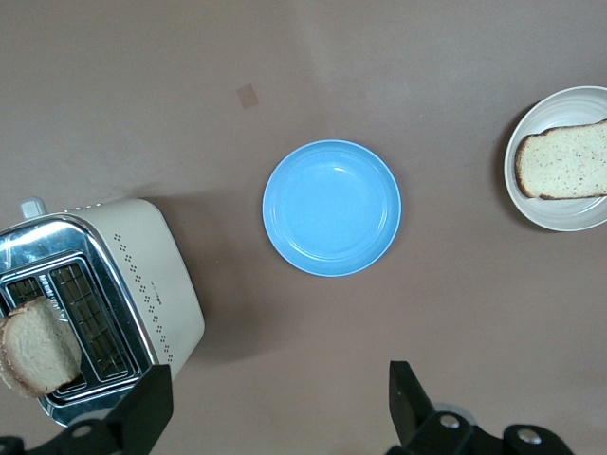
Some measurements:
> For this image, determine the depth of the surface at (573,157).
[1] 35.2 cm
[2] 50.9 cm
[2]
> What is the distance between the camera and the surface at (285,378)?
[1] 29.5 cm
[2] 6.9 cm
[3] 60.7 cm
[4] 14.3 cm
[3]
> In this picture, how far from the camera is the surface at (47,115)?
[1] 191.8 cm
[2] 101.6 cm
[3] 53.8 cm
[3]
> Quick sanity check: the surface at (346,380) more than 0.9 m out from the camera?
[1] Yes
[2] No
[2]
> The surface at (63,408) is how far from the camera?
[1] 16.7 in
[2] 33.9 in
[1]
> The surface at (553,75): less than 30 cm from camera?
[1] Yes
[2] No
[2]
